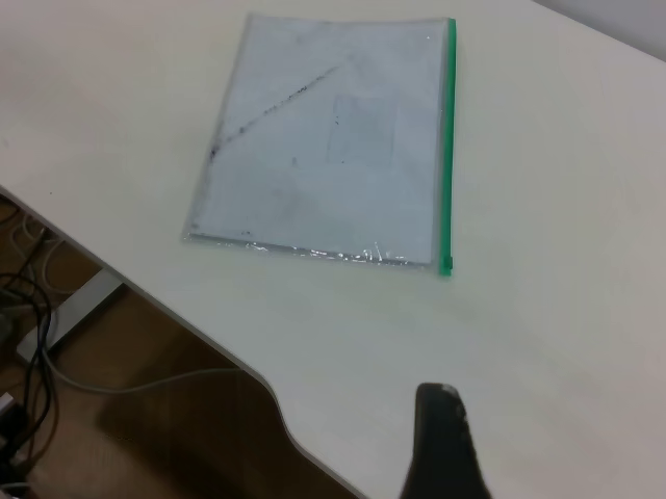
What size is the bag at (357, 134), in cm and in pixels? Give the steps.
Real size ~ 23.4 cm
Endpoints: (220, 115), (451, 147)
Size in pixels = sqrt((451 - 220)**2 + (147 - 115)**2) = 233 px
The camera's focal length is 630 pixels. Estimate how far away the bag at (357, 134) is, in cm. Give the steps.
Distance = focal length * real size / size in pixels = 630 * 23.4 / 233 = 63.3 cm
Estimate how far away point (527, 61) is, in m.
0.70
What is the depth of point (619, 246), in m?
0.57
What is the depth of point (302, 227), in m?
0.57
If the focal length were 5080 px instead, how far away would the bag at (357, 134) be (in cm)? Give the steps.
Distance = focal length * real size / size in pixels = 5080 * 23.4 / 233 = 510.2 cm
